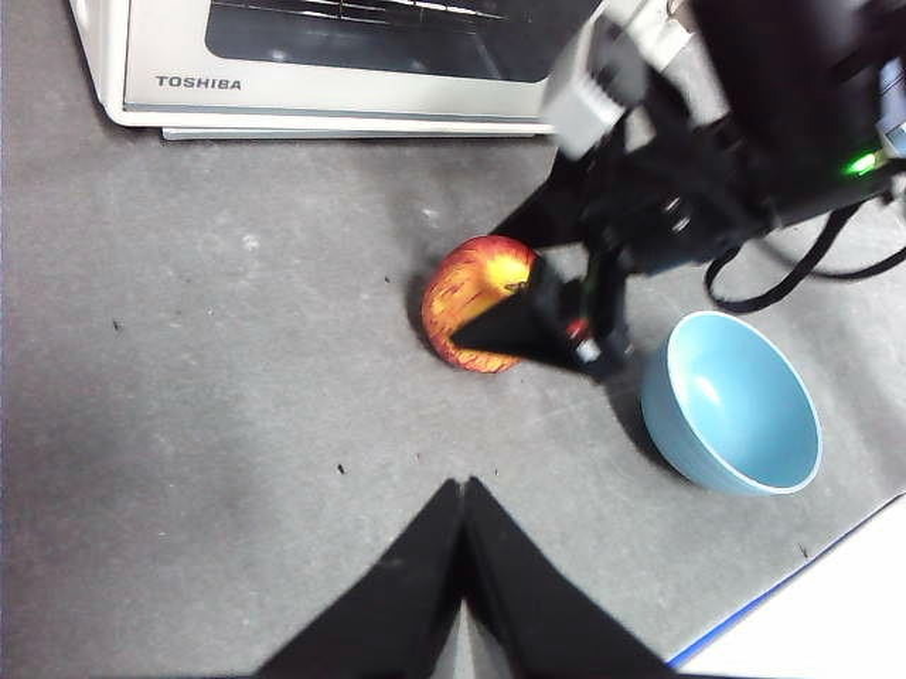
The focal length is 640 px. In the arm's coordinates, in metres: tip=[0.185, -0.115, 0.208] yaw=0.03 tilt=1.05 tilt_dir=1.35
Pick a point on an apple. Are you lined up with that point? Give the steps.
Apple: pixel (477, 300)
Spot straight below the gripper: (277, 669)
Gap right in the image: about 0.063 m
Gap up in the image: about 0.168 m
Image right, in the arm's axes = (cos(yaw), sin(yaw)) = (cos(0.03), sin(0.03)) = (1.000, 0.030)
Image up, in the arm's axes = (-sin(yaw), cos(yaw)) = (-0.030, 1.000)
Move = gap right * image right + gap up * image up = 0.063 * (1.000, 0.030) + 0.168 * (-0.030, 1.000) = (0.058, 0.170) m
New position = tip + move = (0.185, -0.115) + (0.058, 0.170) = (0.243, 0.055) m
Length of the move = sqrt(0.058^2 + 0.170^2) = 0.180 m
Lined up (within 0.02 m)? 0.180 >= 0.02, so no
